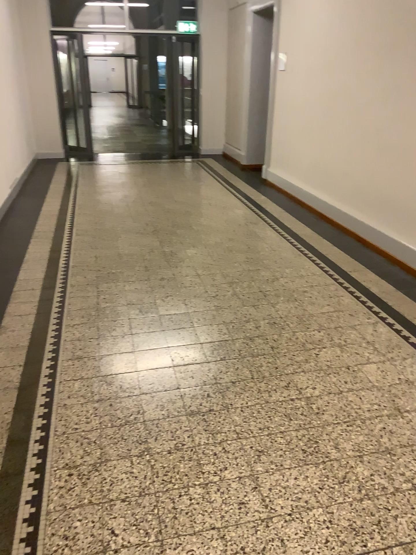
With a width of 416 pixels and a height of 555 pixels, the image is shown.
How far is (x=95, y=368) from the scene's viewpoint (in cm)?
250

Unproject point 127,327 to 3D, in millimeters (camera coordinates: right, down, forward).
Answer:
(-502, 354, 2908)

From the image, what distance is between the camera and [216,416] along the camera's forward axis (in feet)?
7.09

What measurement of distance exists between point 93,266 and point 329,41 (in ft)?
10.9

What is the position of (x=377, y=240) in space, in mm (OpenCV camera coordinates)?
(1522, -276, 4113)

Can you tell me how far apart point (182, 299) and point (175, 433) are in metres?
1.34

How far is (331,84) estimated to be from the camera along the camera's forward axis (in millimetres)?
4734

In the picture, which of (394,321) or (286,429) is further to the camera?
(394,321)

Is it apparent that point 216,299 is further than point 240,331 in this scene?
Yes

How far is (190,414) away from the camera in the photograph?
85.7 inches

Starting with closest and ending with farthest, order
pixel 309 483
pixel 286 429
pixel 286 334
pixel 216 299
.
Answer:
pixel 309 483 < pixel 286 429 < pixel 286 334 < pixel 216 299

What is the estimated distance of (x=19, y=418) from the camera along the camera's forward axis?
2.12m

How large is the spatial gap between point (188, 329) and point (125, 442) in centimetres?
100

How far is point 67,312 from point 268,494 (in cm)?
186

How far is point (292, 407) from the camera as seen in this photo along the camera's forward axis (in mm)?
2225

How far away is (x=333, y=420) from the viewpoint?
84.3 inches

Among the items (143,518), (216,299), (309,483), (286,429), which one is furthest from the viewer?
(216,299)

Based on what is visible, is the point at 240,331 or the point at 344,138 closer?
the point at 240,331

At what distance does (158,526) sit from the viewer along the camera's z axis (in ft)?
5.38

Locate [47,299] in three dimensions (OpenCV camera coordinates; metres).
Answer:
(-1.14, 0.20, 3.27)

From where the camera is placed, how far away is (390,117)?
12.6 feet

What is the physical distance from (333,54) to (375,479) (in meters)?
4.19

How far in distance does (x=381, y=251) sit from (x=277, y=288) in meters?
1.22
